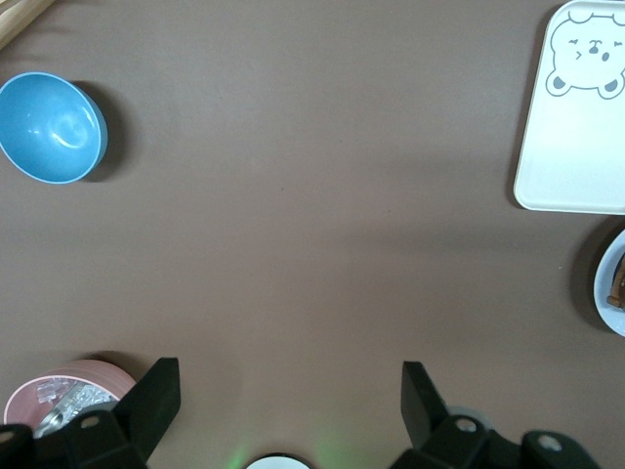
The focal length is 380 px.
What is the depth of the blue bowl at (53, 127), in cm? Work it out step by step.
Real span ≈ 13.3 cm
Edge pixels: (53, 75), (53, 183)
Apparent span = 183 − 75 = 108 px
Distance = focal length × real span ÷ apparent span = 380 × 13.3 ÷ 108 = 46.8 cm
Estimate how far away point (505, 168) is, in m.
0.528
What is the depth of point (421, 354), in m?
0.609
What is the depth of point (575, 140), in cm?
51.6
